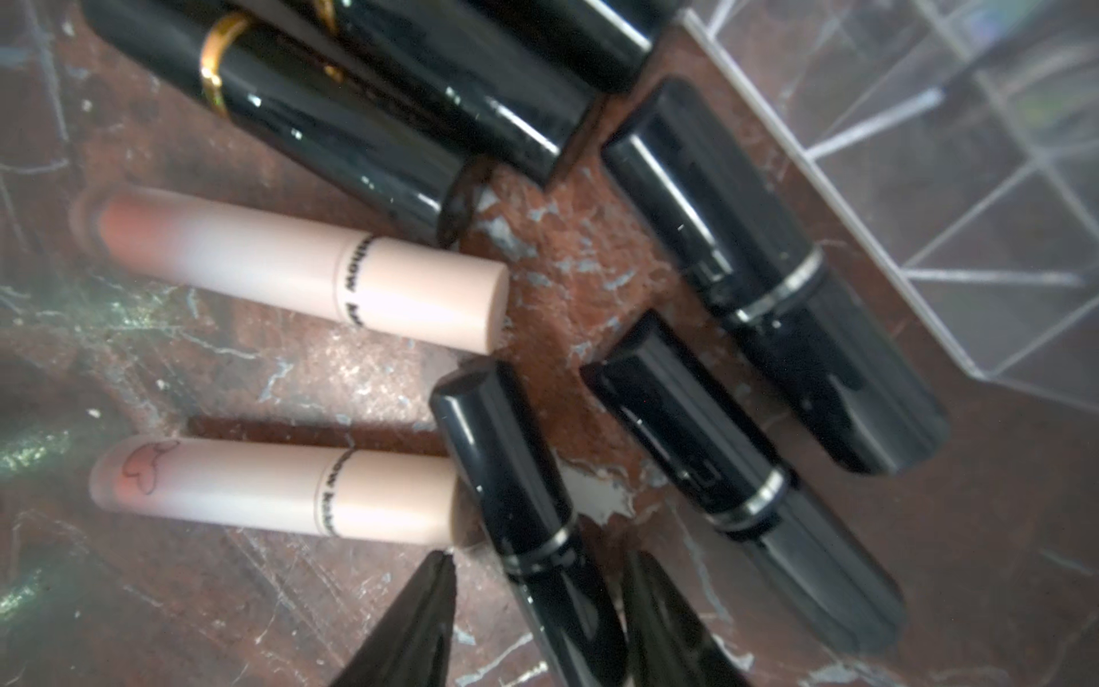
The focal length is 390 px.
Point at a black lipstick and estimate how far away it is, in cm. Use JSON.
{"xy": [482, 411], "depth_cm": 7.6}
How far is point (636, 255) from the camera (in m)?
0.085
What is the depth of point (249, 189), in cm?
9.3
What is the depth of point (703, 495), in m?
0.074
